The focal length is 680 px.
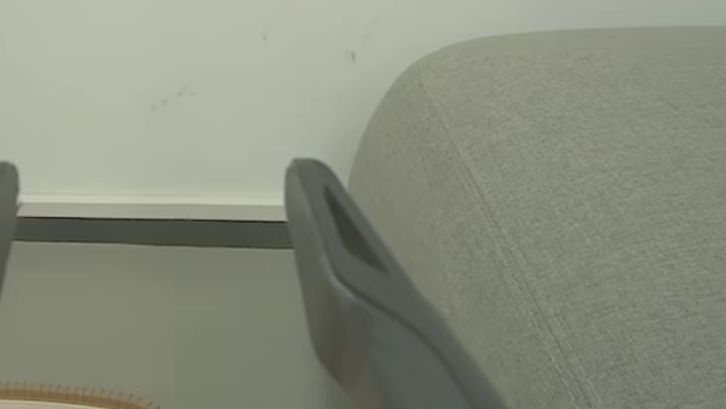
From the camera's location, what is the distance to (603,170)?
1.302 feet

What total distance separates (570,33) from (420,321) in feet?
1.668

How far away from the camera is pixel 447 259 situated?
0.410 metres

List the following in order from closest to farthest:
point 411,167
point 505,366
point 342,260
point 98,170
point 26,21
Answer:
point 342,260 < point 505,366 < point 411,167 < point 26,21 < point 98,170

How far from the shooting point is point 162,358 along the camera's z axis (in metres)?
0.675

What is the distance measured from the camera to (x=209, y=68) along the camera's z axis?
2.244ft

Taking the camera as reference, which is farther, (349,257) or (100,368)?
(100,368)

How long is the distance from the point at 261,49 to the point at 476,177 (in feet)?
1.106

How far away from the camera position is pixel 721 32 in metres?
0.547

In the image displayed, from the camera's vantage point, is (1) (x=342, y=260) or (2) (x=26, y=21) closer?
(1) (x=342, y=260)

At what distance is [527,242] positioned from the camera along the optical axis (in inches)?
14.63

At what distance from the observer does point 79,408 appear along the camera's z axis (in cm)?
46.4

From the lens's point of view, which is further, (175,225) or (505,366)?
(175,225)

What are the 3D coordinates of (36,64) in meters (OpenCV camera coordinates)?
(-0.341, -0.149, 0.652)

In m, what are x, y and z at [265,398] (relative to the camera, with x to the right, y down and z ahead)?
(-0.094, 0.188, 0.658)

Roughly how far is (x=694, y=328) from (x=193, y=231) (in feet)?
1.911

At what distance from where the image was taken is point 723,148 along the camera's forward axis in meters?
0.406

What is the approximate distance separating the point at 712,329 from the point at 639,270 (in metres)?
0.039

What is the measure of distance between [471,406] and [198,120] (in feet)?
2.216

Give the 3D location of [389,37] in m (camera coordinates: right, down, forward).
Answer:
(0.025, -0.166, 0.693)

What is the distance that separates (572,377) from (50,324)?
564mm

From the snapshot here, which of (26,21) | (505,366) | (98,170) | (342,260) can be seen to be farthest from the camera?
(98,170)

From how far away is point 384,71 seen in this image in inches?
27.98
